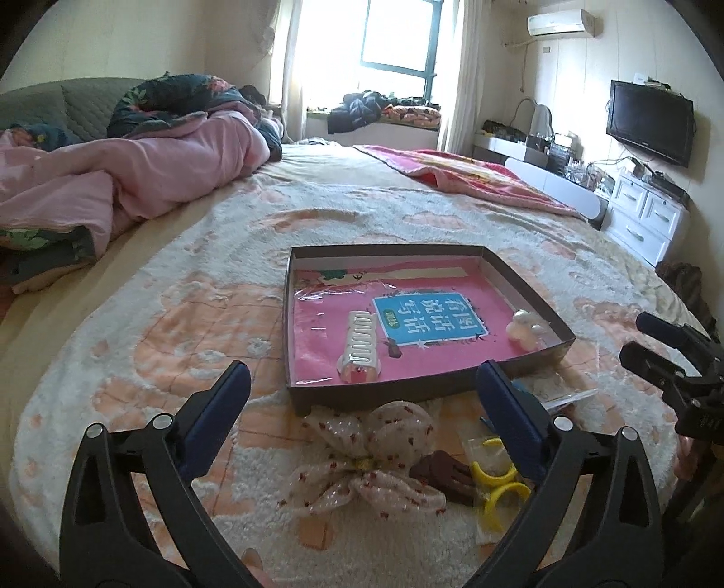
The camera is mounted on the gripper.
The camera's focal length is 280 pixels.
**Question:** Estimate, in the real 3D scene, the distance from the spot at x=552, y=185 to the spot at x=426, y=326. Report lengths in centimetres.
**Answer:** 210.6 cm

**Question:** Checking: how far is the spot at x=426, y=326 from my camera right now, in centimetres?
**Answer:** 29.8 cm

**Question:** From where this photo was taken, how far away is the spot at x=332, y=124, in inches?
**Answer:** 94.5 in

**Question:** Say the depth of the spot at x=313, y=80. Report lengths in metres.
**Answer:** 2.387 m

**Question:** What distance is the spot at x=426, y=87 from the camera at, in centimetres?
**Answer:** 274.7 cm

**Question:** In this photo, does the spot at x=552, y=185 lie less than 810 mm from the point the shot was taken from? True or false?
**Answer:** false

